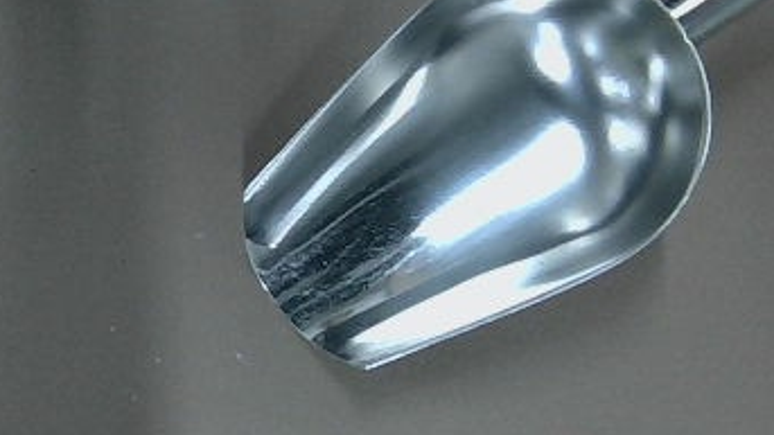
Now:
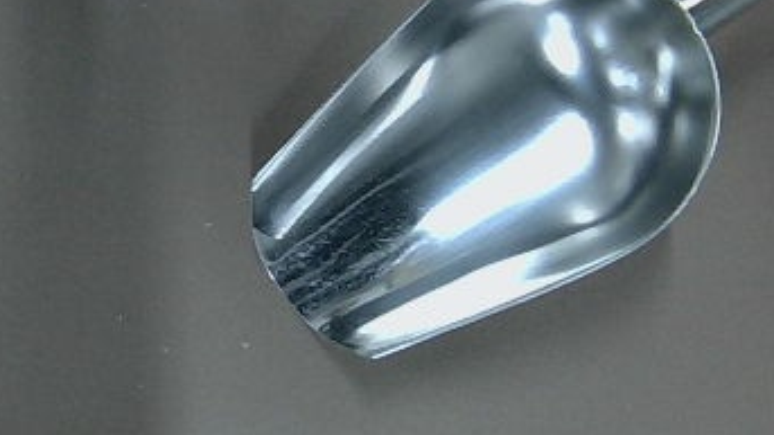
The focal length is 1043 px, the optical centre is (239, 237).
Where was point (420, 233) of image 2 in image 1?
[414, 242]
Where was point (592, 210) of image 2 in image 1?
[585, 219]
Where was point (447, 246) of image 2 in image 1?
[441, 255]
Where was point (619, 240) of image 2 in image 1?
[612, 248]
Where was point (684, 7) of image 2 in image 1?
[675, 17]
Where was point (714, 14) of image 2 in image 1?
[704, 23]
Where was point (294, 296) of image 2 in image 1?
[287, 306]
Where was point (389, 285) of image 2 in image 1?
[382, 294]
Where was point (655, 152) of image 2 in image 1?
[647, 160]
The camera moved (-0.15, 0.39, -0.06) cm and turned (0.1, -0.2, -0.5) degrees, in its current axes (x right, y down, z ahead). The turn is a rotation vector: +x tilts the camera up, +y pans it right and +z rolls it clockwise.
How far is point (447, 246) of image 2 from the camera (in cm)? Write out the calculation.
Match in image 1: (441, 255)
Lens distortion: small
Without the rotation = (441, 255) rotated by (-0.1, 0.2, 0.5) degrees = (445, 259)
Parallax in y = 259 − 246 = 13 px
Pixels from centre = 259 − 237 = 22 px
Depth = (focal length × move down − pixels from centre × move ahead) ÷ parallax = (1043 × 0.39 − 22 × (-0.06)) ÷ 13 = (406.77 − (-1.32)) ÷ 13 = 408.09 ÷ 13 = 31.4 cm
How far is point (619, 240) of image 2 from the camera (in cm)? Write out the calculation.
Match in image 1: (612, 248)
Lens distortion: small
Without the rotation = (612, 248) rotated by (-0.1, 0.2, 0.5) degrees = (616, 253)
Parallax in y = 253 − 240 = 13 px
Pixels from centre = 253 − 237 = 16 px
Depth = (focal length × move down − pixels from centre × move ahead) ÷ parallax = (1043 × 0.39 − 16 × (-0.06)) ÷ 13 = (406.77 − (-0.96)) ÷ 13 = 407.73 ÷ 13 = 31.4 cm
